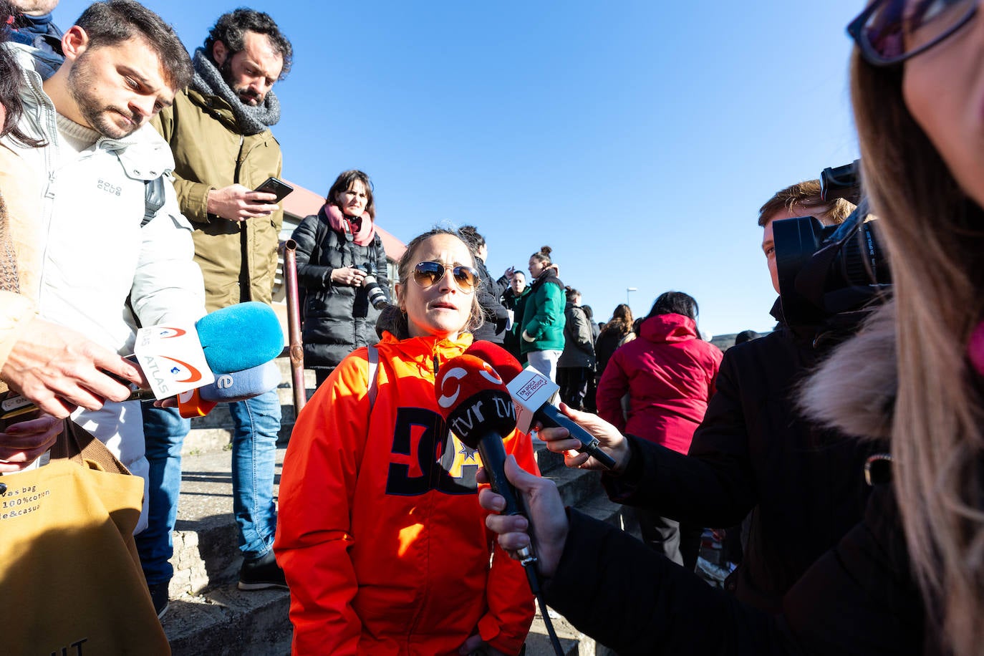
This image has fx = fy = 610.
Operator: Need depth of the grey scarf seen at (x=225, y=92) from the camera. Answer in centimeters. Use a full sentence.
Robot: The grey scarf seen at (x=225, y=92) sits 162.7 cm from the camera.
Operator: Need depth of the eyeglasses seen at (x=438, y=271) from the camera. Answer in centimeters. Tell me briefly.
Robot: The eyeglasses seen at (x=438, y=271) sits 133.8 cm from the camera.
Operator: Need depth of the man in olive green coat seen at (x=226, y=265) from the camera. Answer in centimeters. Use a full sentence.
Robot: The man in olive green coat seen at (x=226, y=265) sits 161.7 cm from the camera.
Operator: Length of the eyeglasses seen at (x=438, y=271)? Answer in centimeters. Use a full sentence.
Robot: The longest side of the eyeglasses seen at (x=438, y=271) is approximately 14.2 cm.
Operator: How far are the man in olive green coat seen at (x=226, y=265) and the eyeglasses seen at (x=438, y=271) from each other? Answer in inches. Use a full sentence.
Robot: The eyeglasses seen at (x=438, y=271) lies at a distance from the man in olive green coat seen at (x=226, y=265) of about 25.6 in.
